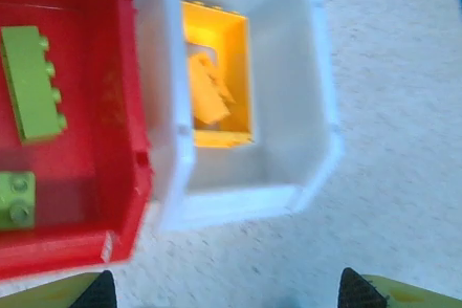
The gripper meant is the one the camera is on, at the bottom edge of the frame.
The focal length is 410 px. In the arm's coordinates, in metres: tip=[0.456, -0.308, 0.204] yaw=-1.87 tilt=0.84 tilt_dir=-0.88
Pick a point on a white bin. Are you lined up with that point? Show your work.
White bin: pixel (320, 104)
Where the gripper would land if it went straight down: (84, 255)
Offset right in the picture: about 0.142 m
Offset up in the picture: about 0.098 m
Picture right, in the arm's axes = (cos(yaw), sin(yaw)) = (cos(-1.87), sin(-1.87)) = (-0.295, -0.956)
Picture up, in the arm's axes = (-sin(yaw), cos(yaw)) = (0.956, -0.295)
Move = offset right * picture right + offset up * picture up = 0.142 * (-0.295, -0.956) + 0.098 * (0.956, -0.295) = (0.052, -0.165) m
New position = tip + move = (0.456, -0.308) + (0.052, -0.165) = (0.508, -0.473) m
Length of the move = sqrt(0.052^2 + (-0.165)^2) = 0.173 m
Lined up (within 0.02 m)? 0.173 >= 0.02, so no
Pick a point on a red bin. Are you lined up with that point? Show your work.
Red bin: pixel (130, 51)
Where the gripper would land if it went straight down: (84, 255)
Offset right in the picture: about 0.008 m
Offset up in the picture: about 0.105 m
Picture right, in the arm's axes = (cos(yaw), sin(yaw)) = (cos(-1.87), sin(-1.87)) = (-0.295, -0.956)
Picture up, in the arm's axes = (-sin(yaw), cos(yaw)) = (0.956, -0.295)
Move = offset right * picture right + offset up * picture up = 0.008 * (-0.295, -0.956) + 0.105 * (0.956, -0.295) = (0.098, -0.039) m
New position = tip + move = (0.456, -0.308) + (0.098, -0.039) = (0.554, -0.347) m
Length of the move = sqrt(0.098^2 + (-0.039)^2) = 0.105 m
Lined up (within 0.02 m)? 0.105 >= 0.02, so no
